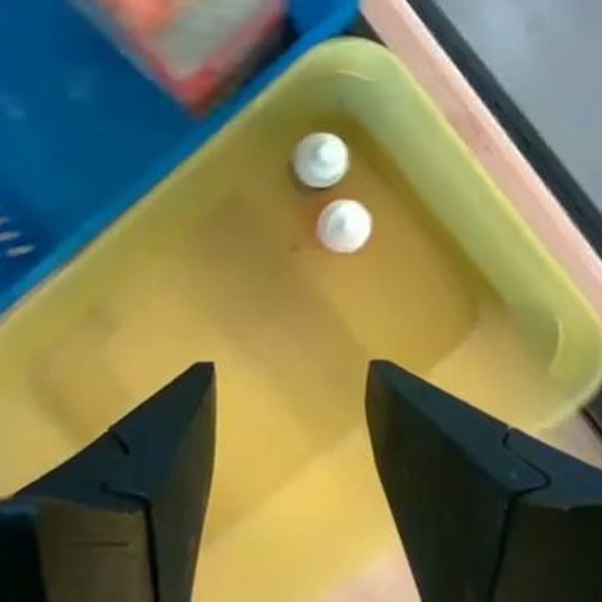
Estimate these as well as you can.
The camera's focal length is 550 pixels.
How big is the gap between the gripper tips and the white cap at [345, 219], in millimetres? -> Around 83 mm to the white cap at [345, 219].
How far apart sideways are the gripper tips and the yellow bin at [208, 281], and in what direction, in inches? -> About 1.1 in left.
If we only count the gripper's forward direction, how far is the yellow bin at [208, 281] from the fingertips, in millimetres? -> 112 mm from the fingertips.
